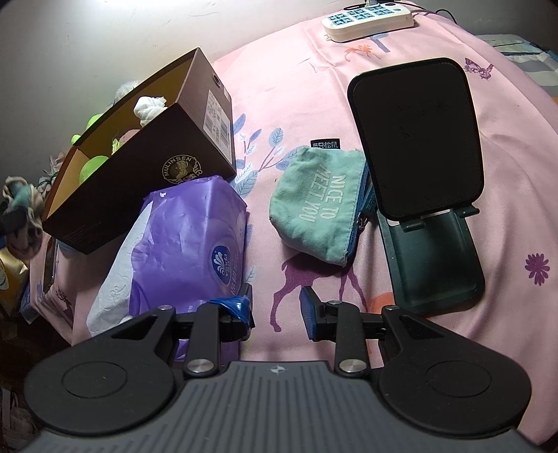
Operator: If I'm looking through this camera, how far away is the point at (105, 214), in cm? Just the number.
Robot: 27.9
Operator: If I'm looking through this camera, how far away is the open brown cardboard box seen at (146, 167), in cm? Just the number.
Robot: 24.1
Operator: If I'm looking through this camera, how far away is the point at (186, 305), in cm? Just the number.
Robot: 16.1
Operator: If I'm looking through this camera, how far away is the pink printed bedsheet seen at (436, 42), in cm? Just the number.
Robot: 27.9
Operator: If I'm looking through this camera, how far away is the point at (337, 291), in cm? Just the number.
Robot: 18.6
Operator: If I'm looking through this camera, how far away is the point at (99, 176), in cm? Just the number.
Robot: 22.5
